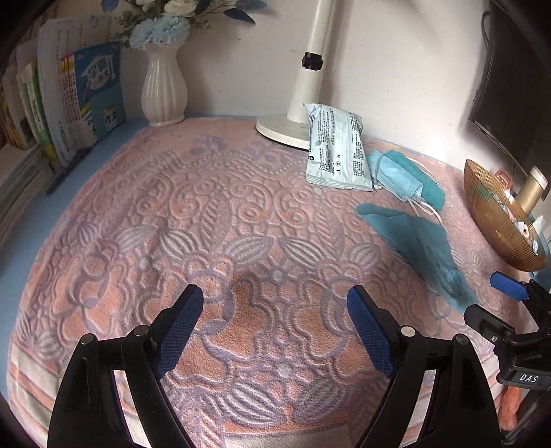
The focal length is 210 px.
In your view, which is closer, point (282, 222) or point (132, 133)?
point (282, 222)

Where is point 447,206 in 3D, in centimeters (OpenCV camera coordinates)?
(27.8, -3.7, 25.1)

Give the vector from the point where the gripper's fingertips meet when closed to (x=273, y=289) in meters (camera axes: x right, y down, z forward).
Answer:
(0.001, 0.005, 0.008)

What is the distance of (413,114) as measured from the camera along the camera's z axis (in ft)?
1.169

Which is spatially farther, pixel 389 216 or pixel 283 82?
pixel 283 82

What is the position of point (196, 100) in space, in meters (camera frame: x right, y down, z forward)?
(-0.157, -0.267, 0.356)

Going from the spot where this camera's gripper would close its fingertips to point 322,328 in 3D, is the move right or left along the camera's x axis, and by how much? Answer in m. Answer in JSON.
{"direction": "right", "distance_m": 0.032}

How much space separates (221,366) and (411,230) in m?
0.207

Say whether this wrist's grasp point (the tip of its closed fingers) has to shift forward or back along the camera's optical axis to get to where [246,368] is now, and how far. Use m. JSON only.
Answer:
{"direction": "back", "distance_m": 0.029}

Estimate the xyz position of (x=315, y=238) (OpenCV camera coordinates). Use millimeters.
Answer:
(35, 7, 174)

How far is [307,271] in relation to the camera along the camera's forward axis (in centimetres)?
15.2

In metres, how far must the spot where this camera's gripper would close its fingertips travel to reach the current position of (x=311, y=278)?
0.033

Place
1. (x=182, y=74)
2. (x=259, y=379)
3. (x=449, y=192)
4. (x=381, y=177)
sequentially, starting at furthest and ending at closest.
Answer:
(x=182, y=74) → (x=449, y=192) → (x=381, y=177) → (x=259, y=379)

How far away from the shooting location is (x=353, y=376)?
0.336 ft

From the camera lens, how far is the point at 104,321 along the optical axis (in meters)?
0.098

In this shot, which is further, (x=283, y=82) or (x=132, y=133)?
(x=283, y=82)

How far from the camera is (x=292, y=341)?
11.5 centimetres

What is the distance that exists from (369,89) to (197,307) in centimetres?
47.1

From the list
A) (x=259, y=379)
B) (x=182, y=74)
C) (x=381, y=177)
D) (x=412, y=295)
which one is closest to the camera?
(x=259, y=379)

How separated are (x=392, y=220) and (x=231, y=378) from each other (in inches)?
7.71

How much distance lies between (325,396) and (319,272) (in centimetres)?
8.9

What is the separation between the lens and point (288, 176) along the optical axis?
0.230 metres

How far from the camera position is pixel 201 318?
0.118m

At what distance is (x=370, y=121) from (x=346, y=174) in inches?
10.55

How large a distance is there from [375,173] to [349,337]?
210 millimetres

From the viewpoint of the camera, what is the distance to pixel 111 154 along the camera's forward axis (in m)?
0.256

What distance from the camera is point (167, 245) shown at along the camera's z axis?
5.80 inches
